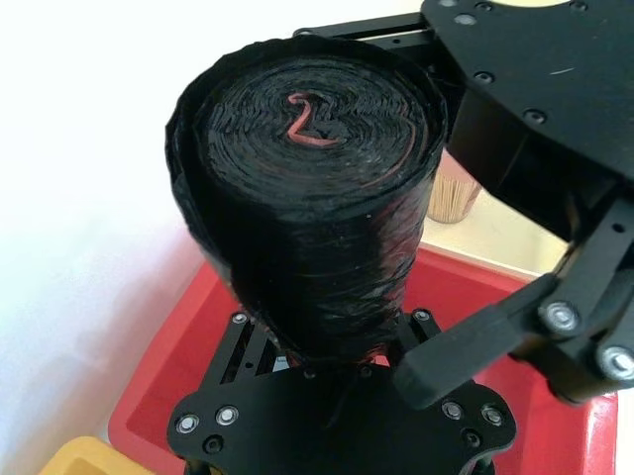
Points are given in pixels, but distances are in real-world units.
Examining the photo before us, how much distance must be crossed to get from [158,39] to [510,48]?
19.6 cm

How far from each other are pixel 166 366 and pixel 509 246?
290mm

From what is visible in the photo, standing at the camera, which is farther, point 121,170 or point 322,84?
point 121,170

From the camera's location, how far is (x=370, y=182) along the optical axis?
0.239 ft

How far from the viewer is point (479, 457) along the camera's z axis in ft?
0.329

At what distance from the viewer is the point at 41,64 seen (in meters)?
0.159

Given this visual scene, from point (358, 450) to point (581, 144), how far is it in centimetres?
8.7

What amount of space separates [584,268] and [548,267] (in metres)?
0.298

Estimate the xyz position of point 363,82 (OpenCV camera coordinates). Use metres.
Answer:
(0.010, -0.034, 0.085)

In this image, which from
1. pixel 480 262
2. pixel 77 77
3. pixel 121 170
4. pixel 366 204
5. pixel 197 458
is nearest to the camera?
pixel 366 204

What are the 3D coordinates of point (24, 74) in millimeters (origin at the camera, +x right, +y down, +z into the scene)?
(-116, -66, 154)

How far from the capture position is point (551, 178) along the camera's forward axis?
3.19 inches

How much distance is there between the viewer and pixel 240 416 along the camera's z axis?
10.9 centimetres

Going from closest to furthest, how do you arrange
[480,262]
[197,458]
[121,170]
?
[197,458] → [121,170] → [480,262]

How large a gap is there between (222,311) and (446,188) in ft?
0.659

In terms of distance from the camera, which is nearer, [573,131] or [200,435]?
[573,131]

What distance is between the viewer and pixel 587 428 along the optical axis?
0.203 m

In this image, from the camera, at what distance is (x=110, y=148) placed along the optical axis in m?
0.205

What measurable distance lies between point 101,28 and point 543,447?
32.4 centimetres

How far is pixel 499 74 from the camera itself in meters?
0.086

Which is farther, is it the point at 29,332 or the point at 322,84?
the point at 29,332

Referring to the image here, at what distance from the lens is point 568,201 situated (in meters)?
0.080

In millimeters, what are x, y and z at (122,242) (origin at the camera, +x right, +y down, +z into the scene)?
(-116, 2, 232)
